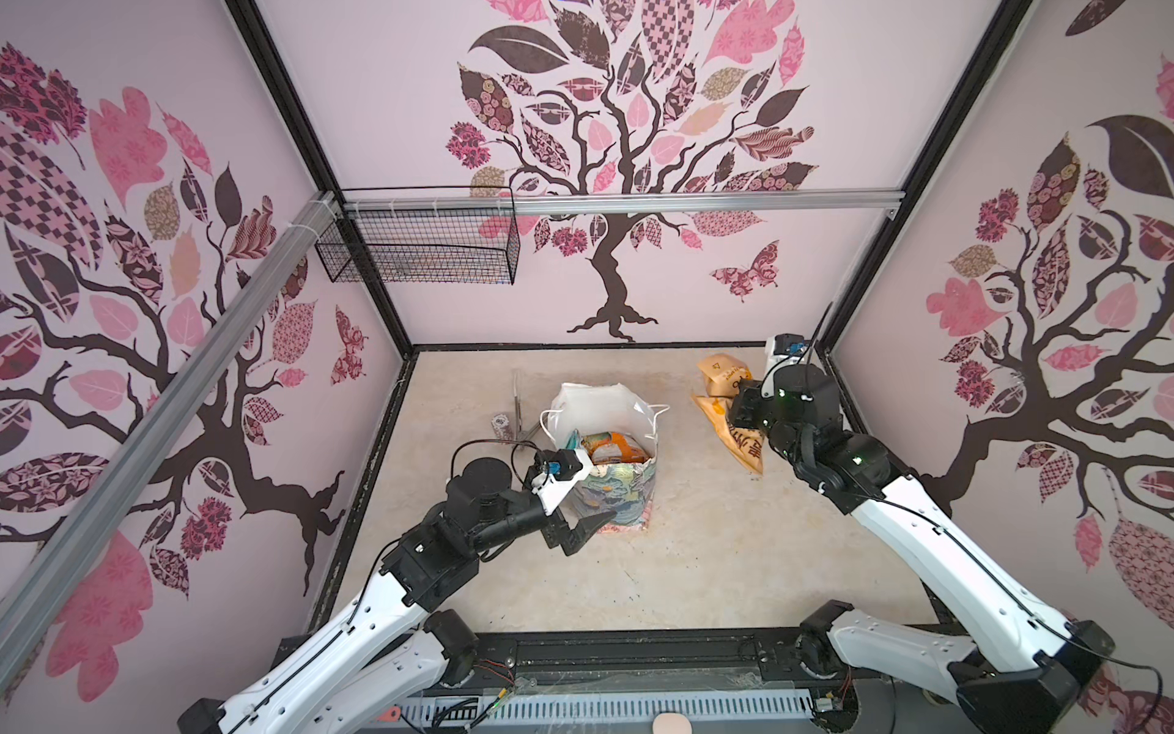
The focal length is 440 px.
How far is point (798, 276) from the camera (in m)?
1.146
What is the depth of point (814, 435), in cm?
51.4
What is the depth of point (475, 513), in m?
0.505
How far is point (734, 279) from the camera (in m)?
1.143
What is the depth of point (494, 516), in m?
0.523
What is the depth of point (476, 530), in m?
0.511
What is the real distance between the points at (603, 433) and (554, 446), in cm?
23.4
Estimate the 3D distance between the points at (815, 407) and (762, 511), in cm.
49.3
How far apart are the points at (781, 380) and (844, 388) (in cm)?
80.7
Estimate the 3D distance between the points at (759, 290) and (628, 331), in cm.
36.1
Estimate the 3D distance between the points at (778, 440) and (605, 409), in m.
0.396
